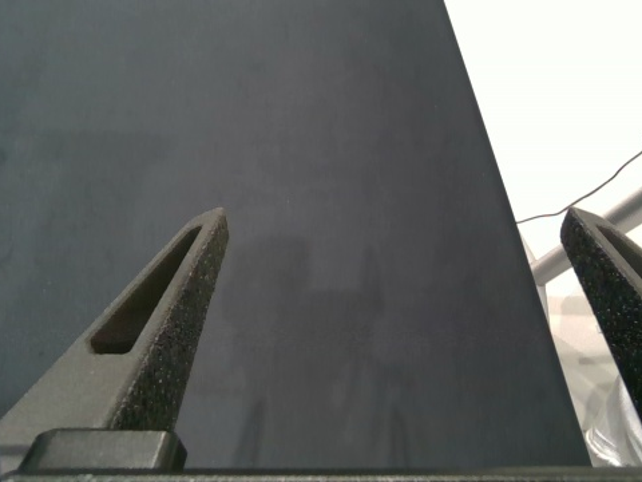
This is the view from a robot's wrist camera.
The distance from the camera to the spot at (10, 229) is 37.0 cm.
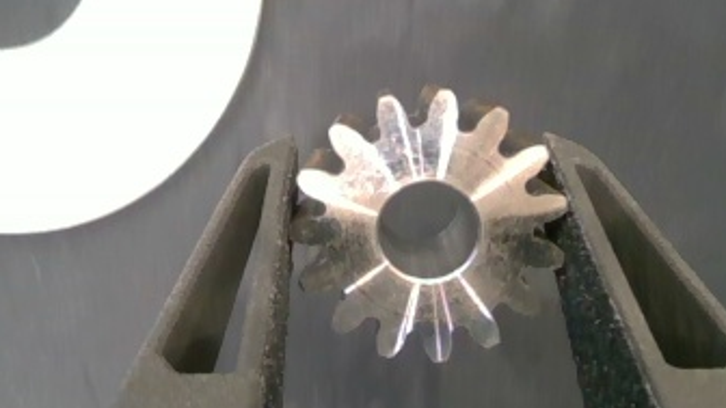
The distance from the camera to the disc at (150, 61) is 18.7 cm.
